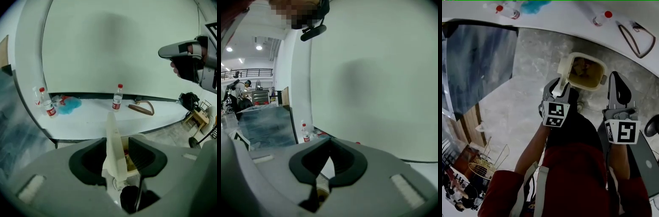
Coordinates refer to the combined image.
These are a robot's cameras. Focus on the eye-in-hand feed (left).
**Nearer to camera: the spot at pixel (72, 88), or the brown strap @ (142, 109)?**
The spot at pixel (72, 88).

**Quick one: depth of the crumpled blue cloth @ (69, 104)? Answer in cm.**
49.9 cm.

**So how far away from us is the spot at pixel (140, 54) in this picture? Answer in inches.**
13.9 in.

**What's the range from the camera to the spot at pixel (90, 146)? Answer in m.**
0.066 m.

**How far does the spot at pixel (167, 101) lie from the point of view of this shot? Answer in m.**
0.800 m.

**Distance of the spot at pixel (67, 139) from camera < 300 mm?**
No.

